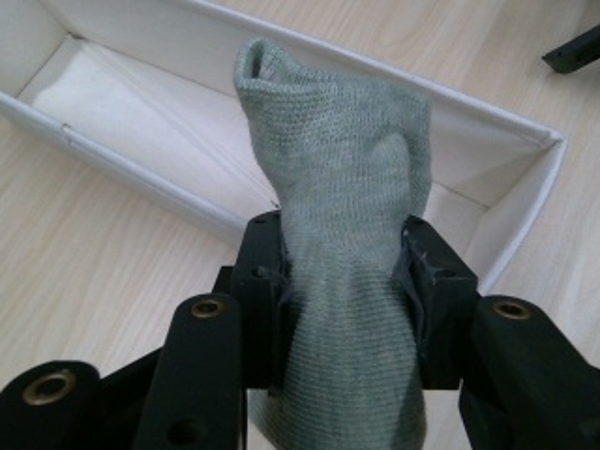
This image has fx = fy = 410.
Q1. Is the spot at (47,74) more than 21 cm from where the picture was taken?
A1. Yes

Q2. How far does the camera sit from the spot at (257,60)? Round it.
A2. 10 cm

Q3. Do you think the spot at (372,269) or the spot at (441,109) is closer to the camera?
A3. The spot at (372,269)

